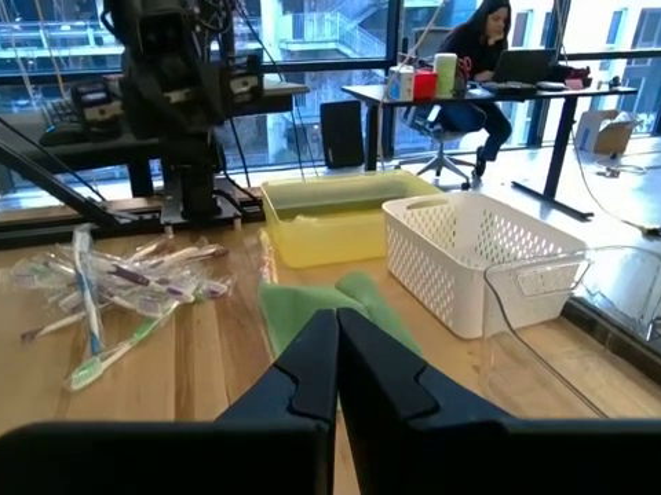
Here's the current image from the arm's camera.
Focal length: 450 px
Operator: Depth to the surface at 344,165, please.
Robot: 3.40 m.
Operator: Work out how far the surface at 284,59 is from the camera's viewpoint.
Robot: 3.38 m.
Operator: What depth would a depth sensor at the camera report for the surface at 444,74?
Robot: 2.43 m.
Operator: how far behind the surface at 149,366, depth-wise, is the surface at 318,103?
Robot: 3.07 m.
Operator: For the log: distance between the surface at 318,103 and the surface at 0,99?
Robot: 2.33 m.
